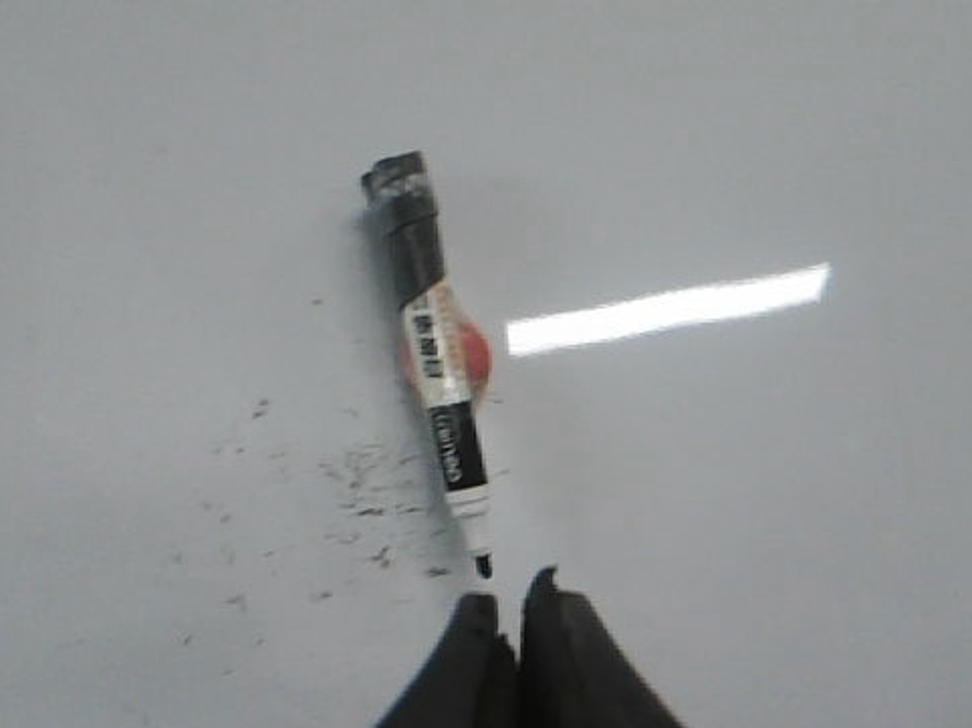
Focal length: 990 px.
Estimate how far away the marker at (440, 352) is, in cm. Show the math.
Physical size ≈ 12.2 cm
Edge pixels: (389, 157), (487, 530)
Size in the image = √((487 − 389)² + (530 − 157)²) = 386 px
Distance from the camera = focal length × physical size ÷ size in the image = 990 × 12.2 ÷ 386 = 31.3 cm
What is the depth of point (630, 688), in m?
0.10
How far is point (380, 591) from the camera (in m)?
0.34
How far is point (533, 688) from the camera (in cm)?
11.2
